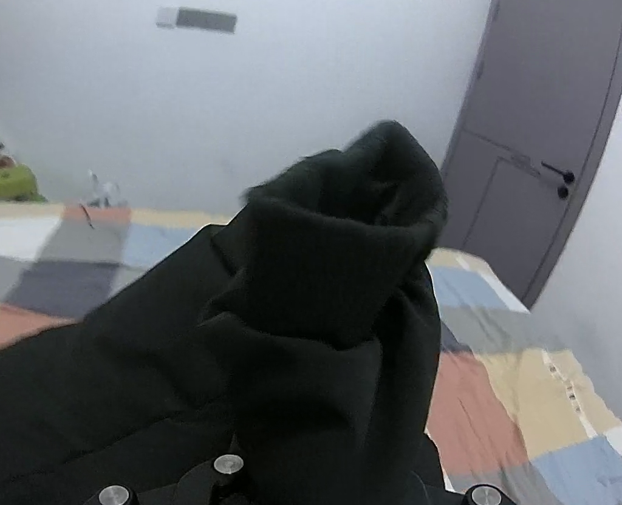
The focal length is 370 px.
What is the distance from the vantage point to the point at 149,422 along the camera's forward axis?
118 millimetres

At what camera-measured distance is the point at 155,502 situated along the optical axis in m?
0.065

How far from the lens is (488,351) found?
0.647 meters

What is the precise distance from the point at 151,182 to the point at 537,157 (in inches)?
68.45

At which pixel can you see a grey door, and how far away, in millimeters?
(550,130), 1283 millimeters

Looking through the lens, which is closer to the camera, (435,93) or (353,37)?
(353,37)

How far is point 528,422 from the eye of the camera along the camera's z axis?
0.498 m

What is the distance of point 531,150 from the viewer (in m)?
1.385

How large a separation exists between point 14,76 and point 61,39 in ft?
0.933

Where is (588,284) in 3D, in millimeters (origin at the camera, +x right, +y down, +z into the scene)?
(1003, 83, 1078)

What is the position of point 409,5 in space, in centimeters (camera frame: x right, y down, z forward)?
(48.2, -122.6, 150.4)

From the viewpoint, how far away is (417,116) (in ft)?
5.944

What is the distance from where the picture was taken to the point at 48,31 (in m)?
1.152

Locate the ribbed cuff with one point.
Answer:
(356, 227)

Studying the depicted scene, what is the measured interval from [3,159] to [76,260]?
1312mm

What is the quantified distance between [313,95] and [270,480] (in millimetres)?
1770

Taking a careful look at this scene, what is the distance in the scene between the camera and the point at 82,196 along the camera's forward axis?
5.169 ft

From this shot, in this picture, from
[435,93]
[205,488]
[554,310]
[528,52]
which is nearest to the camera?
[205,488]

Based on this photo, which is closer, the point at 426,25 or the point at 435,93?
the point at 426,25
